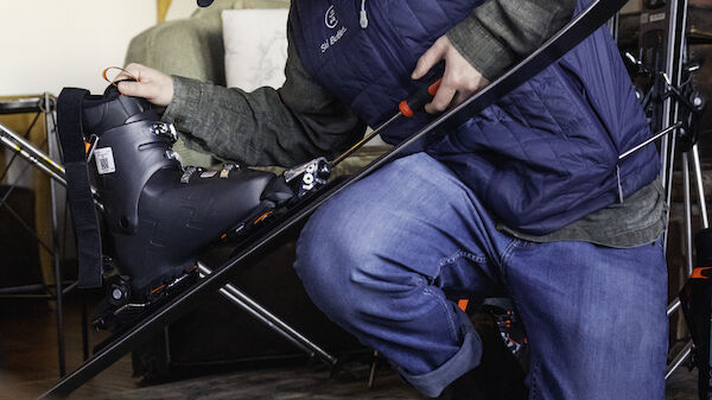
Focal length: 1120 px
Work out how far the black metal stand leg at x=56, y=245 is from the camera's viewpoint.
Maybe 251.7 cm.
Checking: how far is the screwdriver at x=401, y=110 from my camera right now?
About 170.3 cm from the camera.
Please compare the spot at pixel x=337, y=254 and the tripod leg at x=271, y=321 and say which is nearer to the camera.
The spot at pixel x=337, y=254.
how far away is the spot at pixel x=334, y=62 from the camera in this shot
That's 180.3 cm.
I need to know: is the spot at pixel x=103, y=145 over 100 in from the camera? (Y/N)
N.
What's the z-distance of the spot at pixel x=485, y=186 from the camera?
Approximately 170.7 cm.
